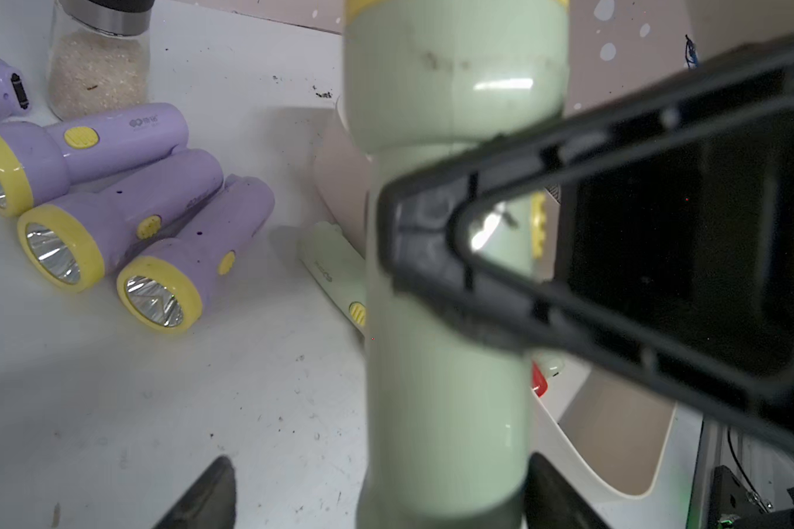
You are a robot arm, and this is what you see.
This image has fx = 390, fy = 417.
The horizontal offset in the image from the tool tip to the lilac flashlight at column 166, row 284 is 4in left.
Measured along the approach axis, the fingertips are short of the lilac flashlight at column 166, row 284 by 4in.
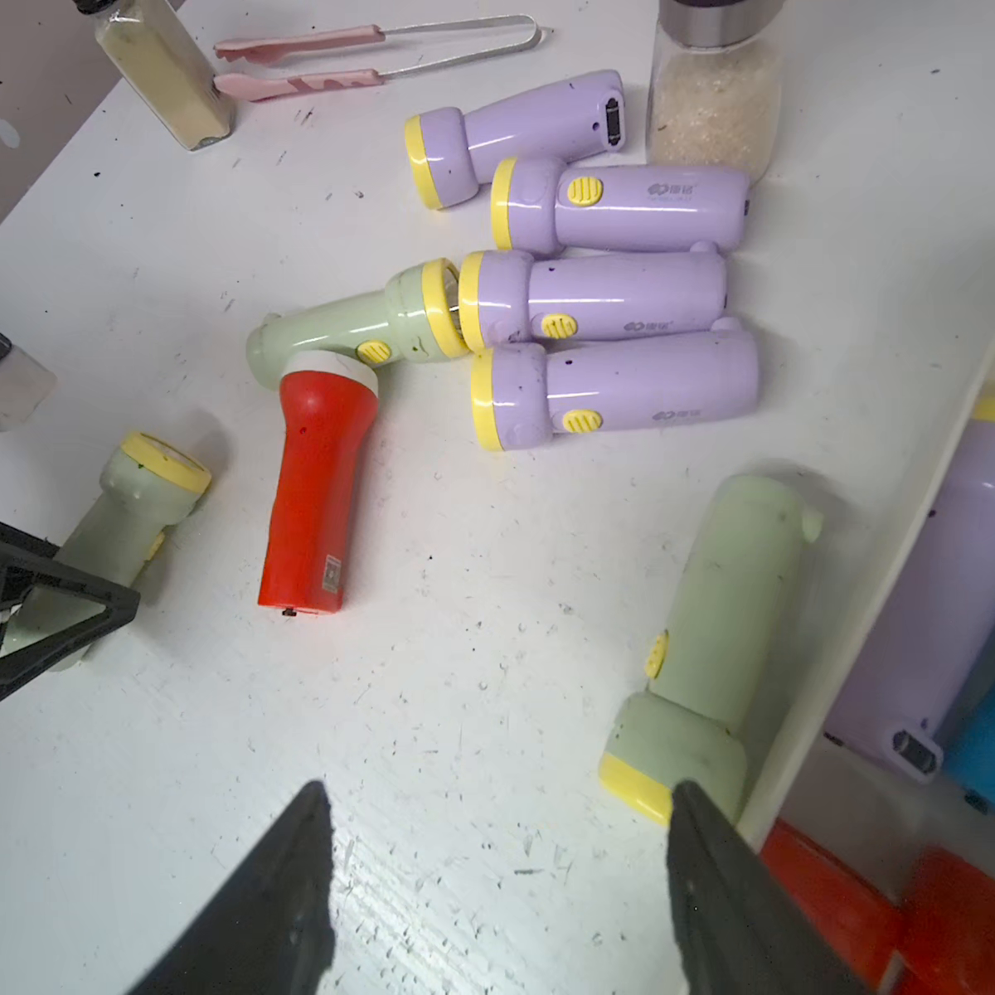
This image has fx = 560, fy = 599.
The horizontal offset in the image from the tool tip to the red flashlight at column 330, row 385 is 3in left.
Measured along the approach axis, the fingertips are short of the lilac flashlight at column 662, row 381 by 7in.
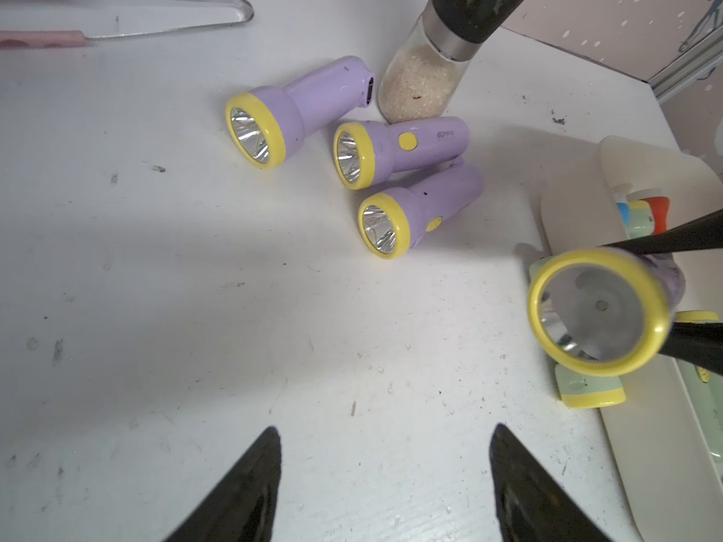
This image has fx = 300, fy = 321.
The horizontal offset in the image from the tool tip to the lilac flashlight at column 273, row 115 is 3in left.
Measured along the approach axis, the fingertips are short of the lilac flashlight at column 273, row 115 by 6in.
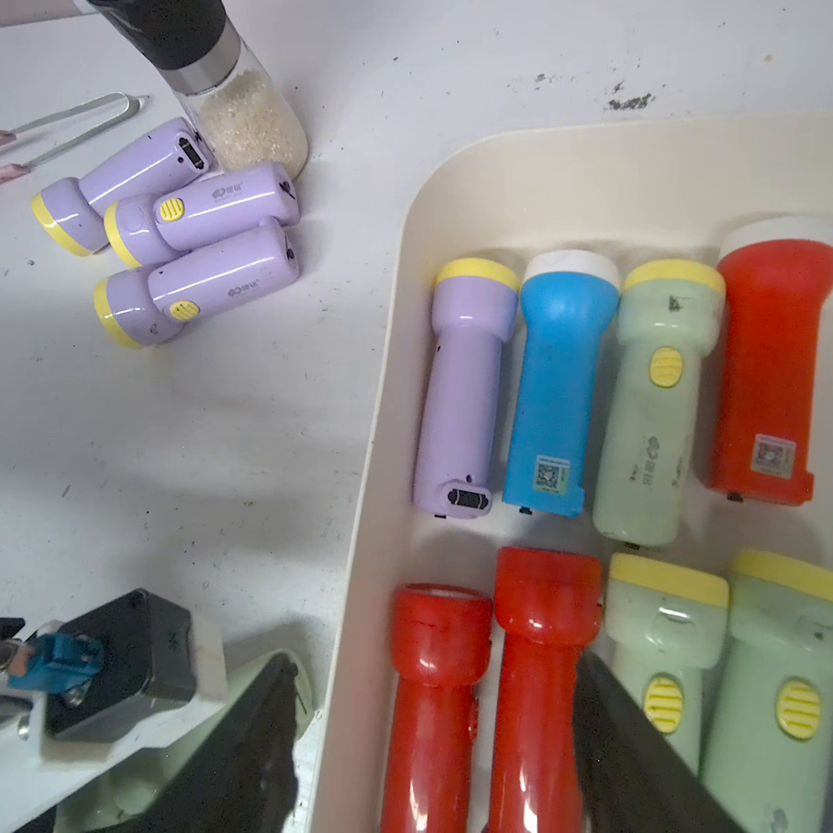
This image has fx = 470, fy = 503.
Measured along the approach axis, the fingertips are short of the lilac flashlight at column 477, row 287 by 7in.
